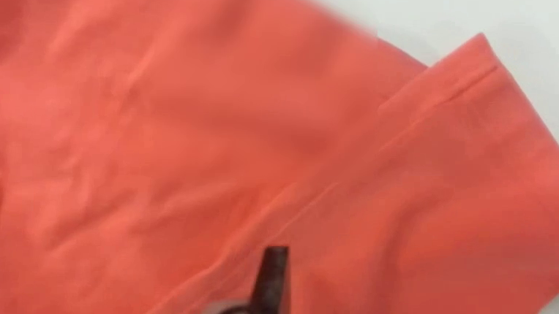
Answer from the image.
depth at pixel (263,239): 18 cm
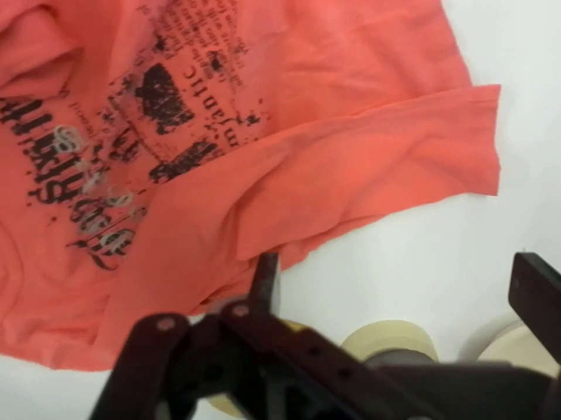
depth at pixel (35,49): 30 cm
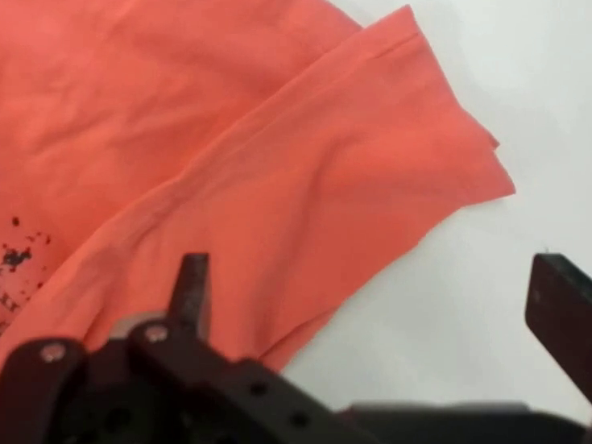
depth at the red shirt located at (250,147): 25 cm
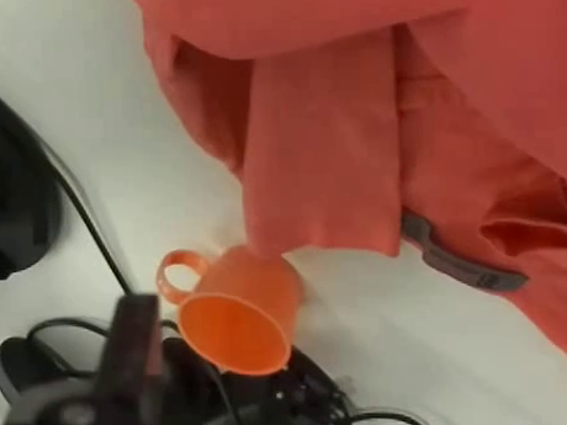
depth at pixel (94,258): 50 cm
